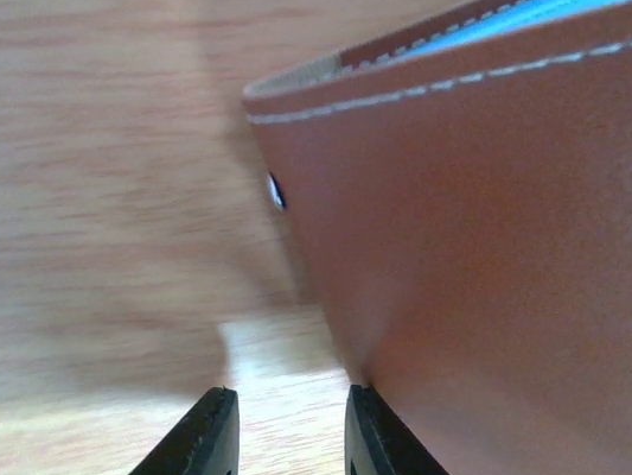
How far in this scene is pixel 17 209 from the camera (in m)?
0.07

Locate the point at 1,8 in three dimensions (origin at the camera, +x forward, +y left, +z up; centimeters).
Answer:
(6.0, 4.2, 3.1)

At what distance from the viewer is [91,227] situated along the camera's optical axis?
76mm

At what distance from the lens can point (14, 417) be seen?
88mm

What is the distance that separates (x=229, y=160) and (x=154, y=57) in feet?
0.06

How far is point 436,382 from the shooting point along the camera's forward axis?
0.08 meters

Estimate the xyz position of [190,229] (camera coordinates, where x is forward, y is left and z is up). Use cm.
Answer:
(8.1, 2.2, 0.1)

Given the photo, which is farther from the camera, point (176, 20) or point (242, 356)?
point (242, 356)

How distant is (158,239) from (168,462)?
37 mm

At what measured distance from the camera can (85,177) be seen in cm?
7.2

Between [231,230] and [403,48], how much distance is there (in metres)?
0.04

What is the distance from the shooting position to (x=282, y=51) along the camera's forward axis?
7.3 cm

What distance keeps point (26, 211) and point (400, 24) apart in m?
0.07

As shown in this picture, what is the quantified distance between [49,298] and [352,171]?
58 mm

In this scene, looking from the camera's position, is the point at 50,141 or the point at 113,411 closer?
the point at 50,141

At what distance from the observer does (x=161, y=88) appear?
7.0 cm

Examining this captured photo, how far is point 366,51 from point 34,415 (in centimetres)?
9.3

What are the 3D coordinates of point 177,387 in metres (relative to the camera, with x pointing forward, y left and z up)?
(0.095, 0.029, -0.032)

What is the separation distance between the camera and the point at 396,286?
2.89 inches

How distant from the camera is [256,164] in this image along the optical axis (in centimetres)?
7.9
